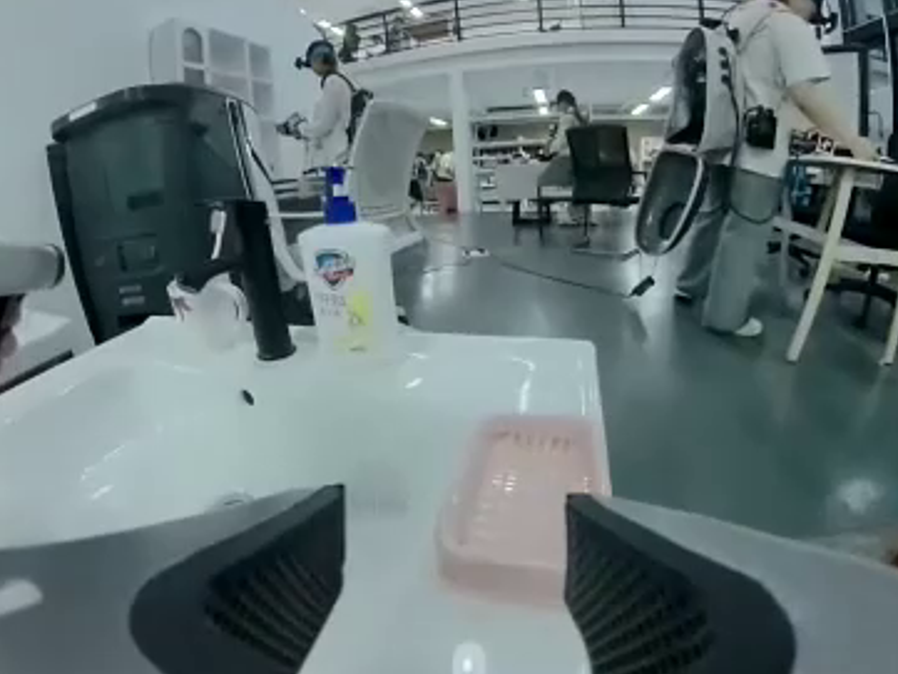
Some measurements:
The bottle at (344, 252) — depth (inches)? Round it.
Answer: It's about 13 inches away.
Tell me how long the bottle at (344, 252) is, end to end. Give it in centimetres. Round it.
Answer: That's around 16 centimetres.
